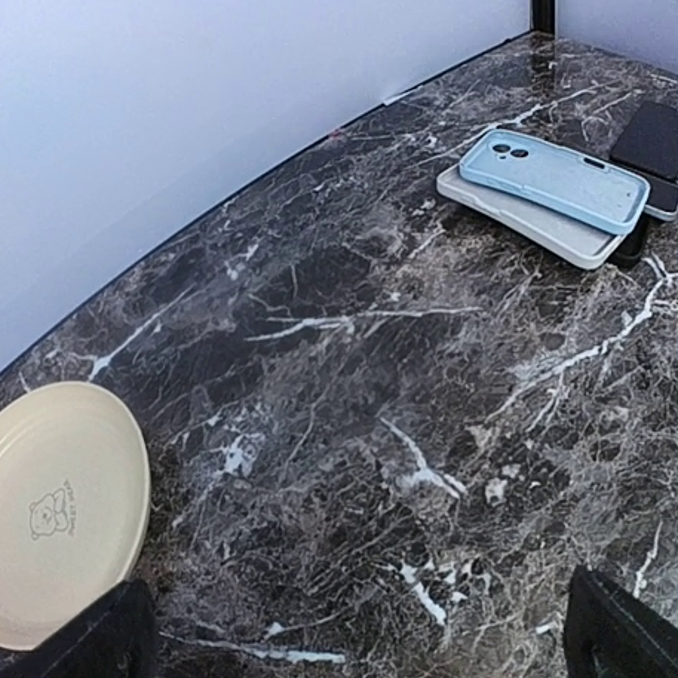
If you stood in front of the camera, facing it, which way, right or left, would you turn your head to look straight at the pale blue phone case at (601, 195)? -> left
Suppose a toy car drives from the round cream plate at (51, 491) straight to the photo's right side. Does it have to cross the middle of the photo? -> yes
